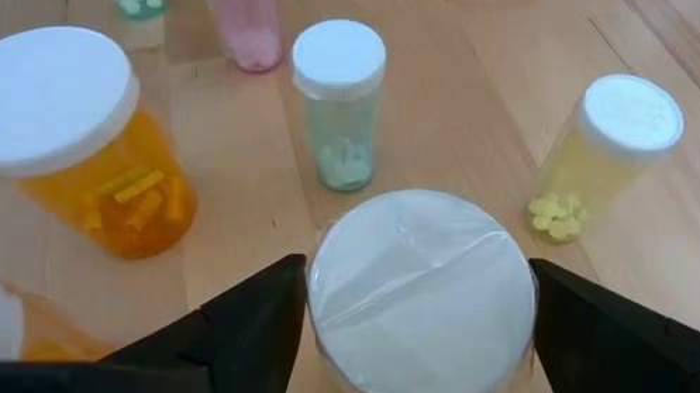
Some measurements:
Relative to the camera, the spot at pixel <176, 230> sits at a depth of 16.8 cm.
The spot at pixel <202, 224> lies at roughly 17.5 cm from the camera.
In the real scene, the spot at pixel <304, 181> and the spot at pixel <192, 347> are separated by 12.3 cm, point to point.
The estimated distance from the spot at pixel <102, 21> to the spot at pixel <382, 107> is 15.0 cm.
